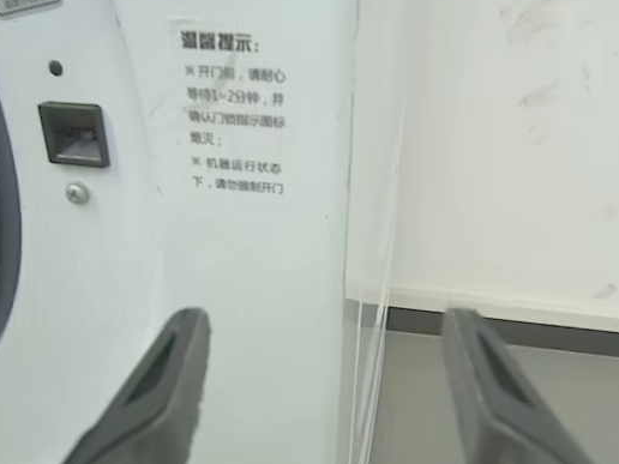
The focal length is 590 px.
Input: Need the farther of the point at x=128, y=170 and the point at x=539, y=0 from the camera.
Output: point at x=539, y=0
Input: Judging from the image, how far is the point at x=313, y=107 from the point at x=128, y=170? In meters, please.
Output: 0.079
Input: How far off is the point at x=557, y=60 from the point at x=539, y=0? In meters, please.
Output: 0.072
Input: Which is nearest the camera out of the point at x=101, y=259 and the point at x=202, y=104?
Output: point at x=202, y=104
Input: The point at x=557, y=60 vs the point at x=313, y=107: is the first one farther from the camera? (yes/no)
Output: Yes.
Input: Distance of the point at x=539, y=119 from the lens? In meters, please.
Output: 0.753
